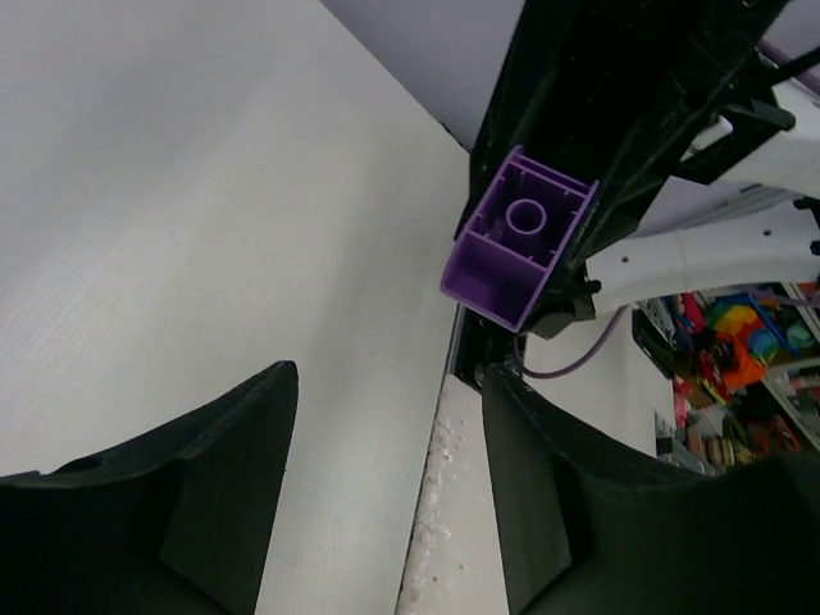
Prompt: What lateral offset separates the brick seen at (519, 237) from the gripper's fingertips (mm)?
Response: Right by 44 millimetres.

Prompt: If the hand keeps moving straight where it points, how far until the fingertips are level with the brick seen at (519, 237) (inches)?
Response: ~1.8 inches.

